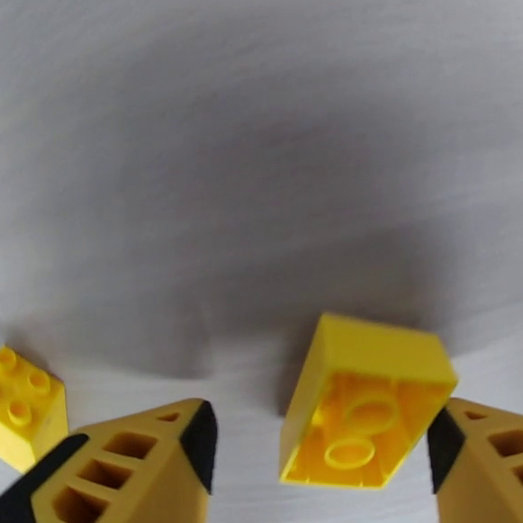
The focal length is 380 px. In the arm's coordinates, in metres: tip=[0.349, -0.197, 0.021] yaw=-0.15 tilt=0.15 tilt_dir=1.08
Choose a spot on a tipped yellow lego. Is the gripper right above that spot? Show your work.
Tipped yellow lego: pixel (369, 403)
Where the gripper would land: (318, 427)
Offset right in the picture ≈ 0.011 m
Offset up in the picture ≈ 0.014 m
Picture right, in the arm's axes = (cos(yaw), sin(yaw)) = (cos(-0.15), sin(-0.15)) = (0.989, -0.149)
Picture up, in the arm's axes = (-sin(yaw), cos(yaw)) = (0.149, 0.989)
Move = offset right · picture right + offset up · picture up = 0.011 · (0.989, -0.149) + 0.014 · (0.149, 0.989) = (0.013, 0.012) m
Goal = tip + move = (0.349, -0.197) + (0.013, 0.012) = (0.362, -0.185) m
Distance to move = √(0.013² + 0.012²) = 0.018 m
Lined up (within 0.02 m)? 0.018 < 0.02, so yes
